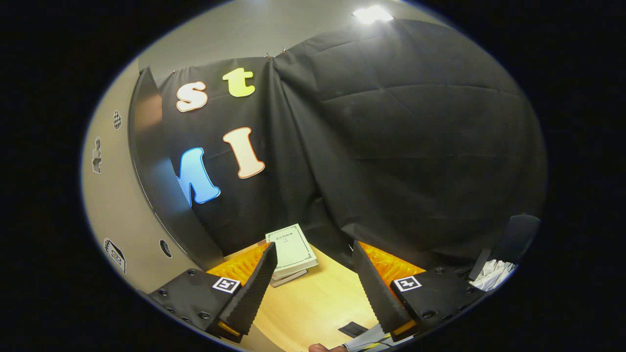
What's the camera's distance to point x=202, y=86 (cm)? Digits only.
54.5
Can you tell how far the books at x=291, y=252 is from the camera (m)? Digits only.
0.513
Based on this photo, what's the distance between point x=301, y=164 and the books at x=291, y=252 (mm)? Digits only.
548
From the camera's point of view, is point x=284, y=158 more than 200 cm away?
no
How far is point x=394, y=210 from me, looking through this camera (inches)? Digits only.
29.8
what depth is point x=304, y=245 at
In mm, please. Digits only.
529
